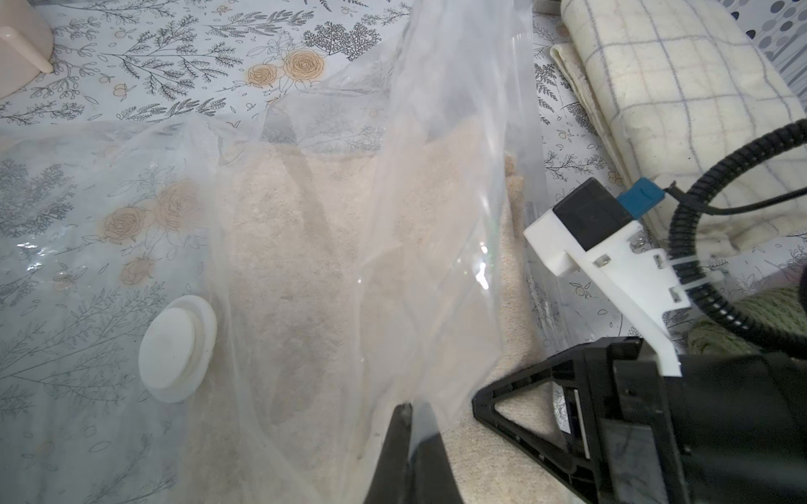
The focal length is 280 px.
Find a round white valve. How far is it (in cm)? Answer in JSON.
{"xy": [177, 349], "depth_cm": 18.0}
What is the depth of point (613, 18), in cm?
28.9
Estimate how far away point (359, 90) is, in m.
0.287
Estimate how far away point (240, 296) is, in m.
0.202
